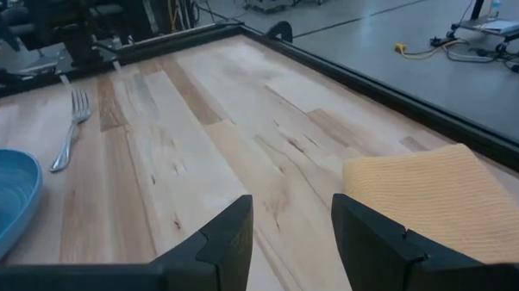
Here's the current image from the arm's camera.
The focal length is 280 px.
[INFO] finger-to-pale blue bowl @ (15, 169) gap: 373 mm
